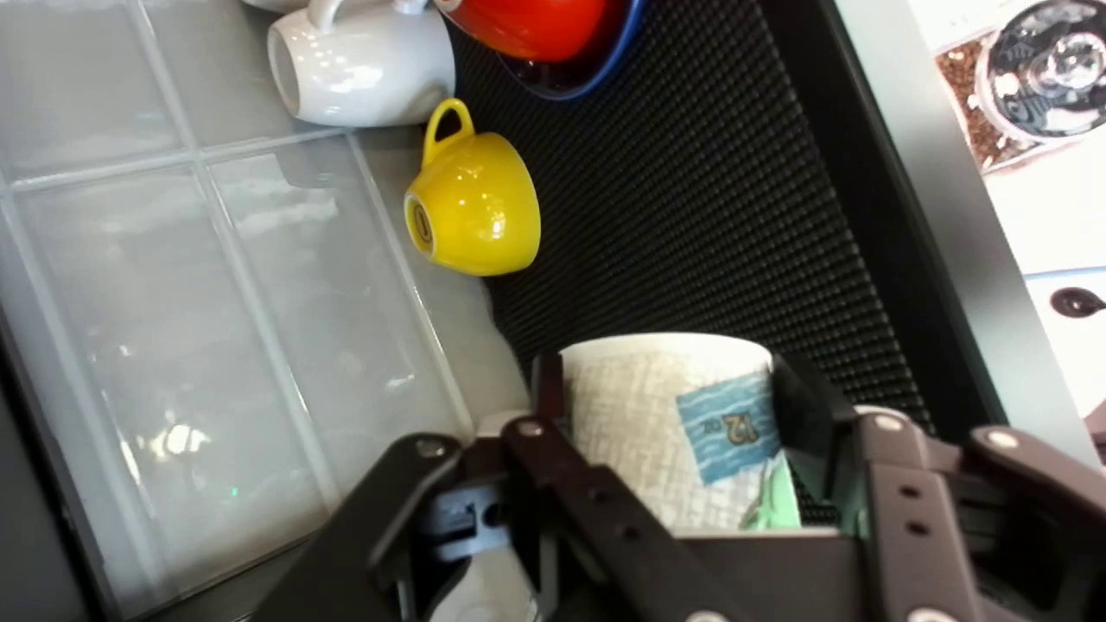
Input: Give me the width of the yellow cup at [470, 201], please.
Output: About 7.7 centimeters across.
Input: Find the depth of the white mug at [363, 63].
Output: Somewhere near 40.2 centimeters.
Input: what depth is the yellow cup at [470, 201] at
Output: Close to 38.3 centimeters.
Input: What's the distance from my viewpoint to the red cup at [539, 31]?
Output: Close to 26.7 centimeters.
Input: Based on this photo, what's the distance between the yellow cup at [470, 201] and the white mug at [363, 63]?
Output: Best guess: 11.6 centimeters.
